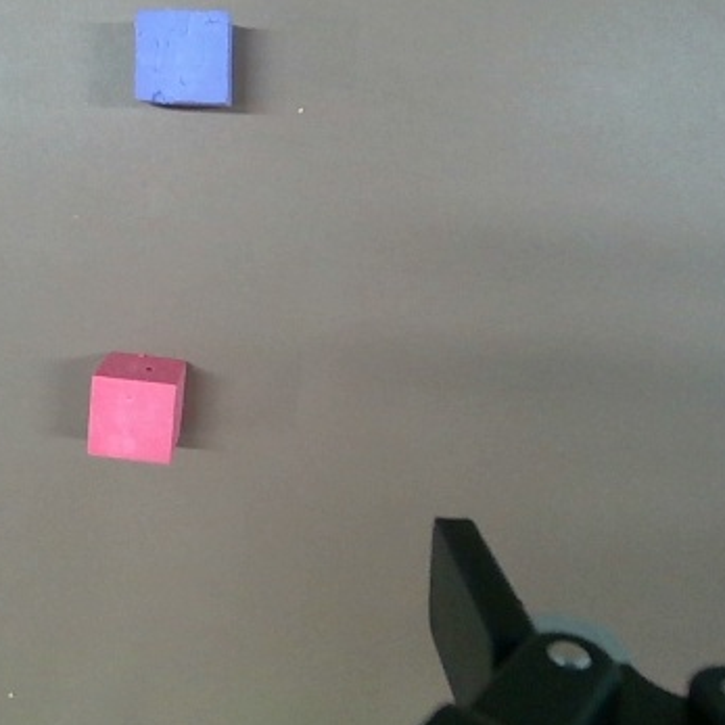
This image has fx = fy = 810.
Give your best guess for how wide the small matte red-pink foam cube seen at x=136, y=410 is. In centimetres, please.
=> Approximately 6.7 centimetres.
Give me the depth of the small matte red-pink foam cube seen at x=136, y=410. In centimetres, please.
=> Approximately 56.8 centimetres.
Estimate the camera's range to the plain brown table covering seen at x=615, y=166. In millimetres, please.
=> Approximately 586 millimetres.
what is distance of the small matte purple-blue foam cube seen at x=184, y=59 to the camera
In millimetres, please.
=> Approximately 526 millimetres.
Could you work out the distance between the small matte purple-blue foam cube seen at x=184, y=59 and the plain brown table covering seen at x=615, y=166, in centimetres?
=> Approximately 32.0 centimetres.
